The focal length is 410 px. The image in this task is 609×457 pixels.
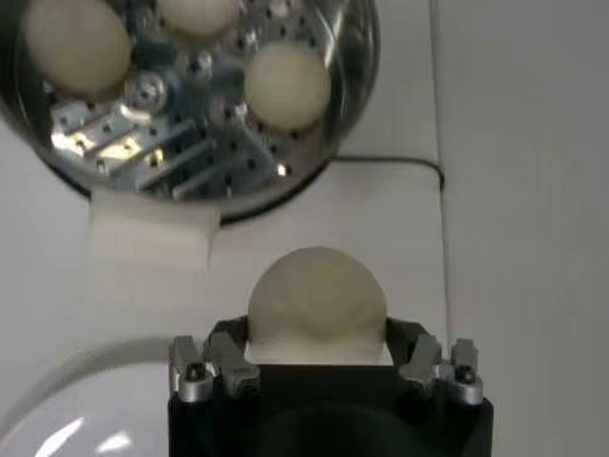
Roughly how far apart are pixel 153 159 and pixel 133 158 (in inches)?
0.61

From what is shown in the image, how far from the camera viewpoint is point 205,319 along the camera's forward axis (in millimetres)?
452

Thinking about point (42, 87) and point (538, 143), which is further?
point (538, 143)

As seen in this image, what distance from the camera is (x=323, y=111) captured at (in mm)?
360

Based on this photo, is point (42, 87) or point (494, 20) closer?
point (42, 87)

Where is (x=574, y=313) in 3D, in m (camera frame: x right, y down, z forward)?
(0.232, 0.073, 0.350)

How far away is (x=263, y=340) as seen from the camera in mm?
217

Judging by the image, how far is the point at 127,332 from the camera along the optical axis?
0.432 metres

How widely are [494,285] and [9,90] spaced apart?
1.608 feet

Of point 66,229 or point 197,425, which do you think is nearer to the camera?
point 197,425

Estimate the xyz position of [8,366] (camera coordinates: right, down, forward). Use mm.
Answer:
(-299, 139, 400)

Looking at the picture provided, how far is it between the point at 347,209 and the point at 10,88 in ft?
1.193

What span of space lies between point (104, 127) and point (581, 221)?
0.412 meters

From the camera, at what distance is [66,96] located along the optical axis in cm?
33.0

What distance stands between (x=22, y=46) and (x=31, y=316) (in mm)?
261

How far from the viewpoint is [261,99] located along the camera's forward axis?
0.337 meters

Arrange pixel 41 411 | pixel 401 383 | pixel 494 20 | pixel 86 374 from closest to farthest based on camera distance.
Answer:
pixel 401 383
pixel 41 411
pixel 86 374
pixel 494 20

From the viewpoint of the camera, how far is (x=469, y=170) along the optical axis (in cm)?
51.4

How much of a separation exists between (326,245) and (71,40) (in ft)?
1.083

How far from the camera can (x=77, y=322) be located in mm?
423

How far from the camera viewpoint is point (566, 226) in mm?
367

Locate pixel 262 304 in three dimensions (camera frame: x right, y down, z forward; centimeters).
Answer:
(-2.3, 4.2, 22.2)

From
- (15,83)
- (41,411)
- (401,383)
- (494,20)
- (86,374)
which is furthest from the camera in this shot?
(494,20)
